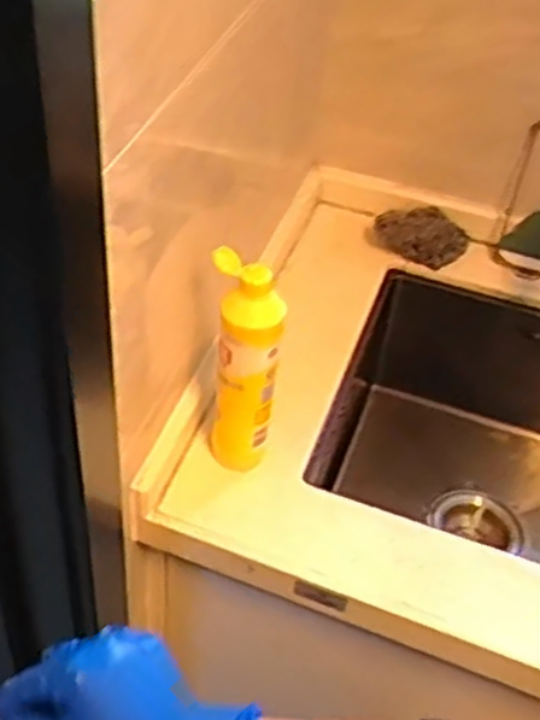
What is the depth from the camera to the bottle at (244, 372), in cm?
82.9
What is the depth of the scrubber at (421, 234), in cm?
113.2
